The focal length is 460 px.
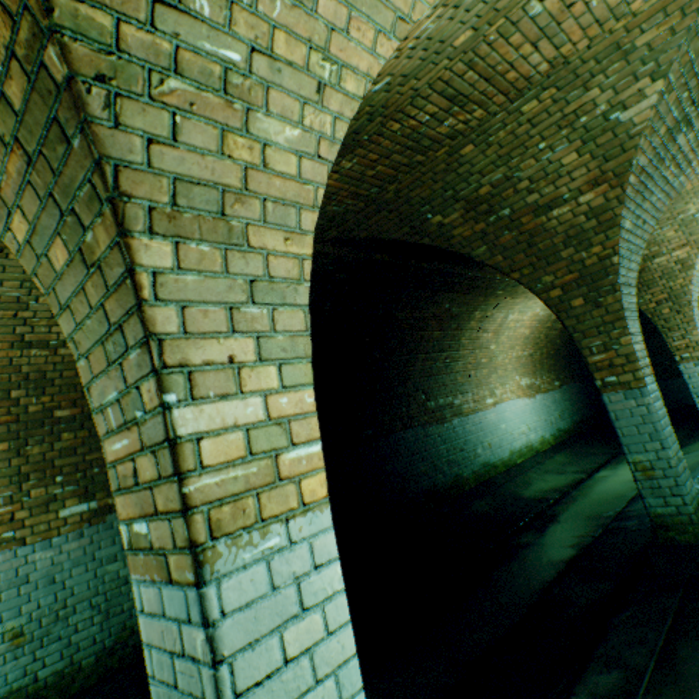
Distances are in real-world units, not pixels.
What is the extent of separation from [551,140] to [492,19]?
1602 millimetres

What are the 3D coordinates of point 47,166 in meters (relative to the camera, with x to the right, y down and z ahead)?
(-0.88, -0.54, 1.31)

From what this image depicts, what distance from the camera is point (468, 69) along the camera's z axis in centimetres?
324

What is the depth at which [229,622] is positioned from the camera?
120 cm

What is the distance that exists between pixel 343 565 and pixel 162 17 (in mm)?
7691

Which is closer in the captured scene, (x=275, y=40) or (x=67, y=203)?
(x=67, y=203)

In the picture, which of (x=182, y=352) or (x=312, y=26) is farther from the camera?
(x=312, y=26)

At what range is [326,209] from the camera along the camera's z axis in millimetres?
4751

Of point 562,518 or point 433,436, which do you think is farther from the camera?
point 433,436

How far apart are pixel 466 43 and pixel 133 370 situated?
302 cm

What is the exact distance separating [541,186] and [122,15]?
4.26 m

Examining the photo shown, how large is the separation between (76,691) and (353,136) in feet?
20.0

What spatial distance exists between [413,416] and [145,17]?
30.7 feet

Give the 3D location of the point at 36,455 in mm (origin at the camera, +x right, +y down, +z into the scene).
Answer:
(-3461, 1157, 5106)

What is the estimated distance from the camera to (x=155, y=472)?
50.8 inches

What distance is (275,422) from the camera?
4.73 ft

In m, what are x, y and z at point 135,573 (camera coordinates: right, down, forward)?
(-0.67, 0.70, 1.46)

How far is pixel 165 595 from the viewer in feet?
4.32

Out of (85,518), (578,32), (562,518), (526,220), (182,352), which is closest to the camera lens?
(182,352)

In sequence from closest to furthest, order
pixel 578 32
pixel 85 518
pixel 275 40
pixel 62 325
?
pixel 275 40, pixel 62 325, pixel 578 32, pixel 85 518

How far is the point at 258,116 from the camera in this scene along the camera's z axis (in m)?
1.48

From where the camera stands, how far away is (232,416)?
1.34 m

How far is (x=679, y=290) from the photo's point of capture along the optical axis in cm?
841
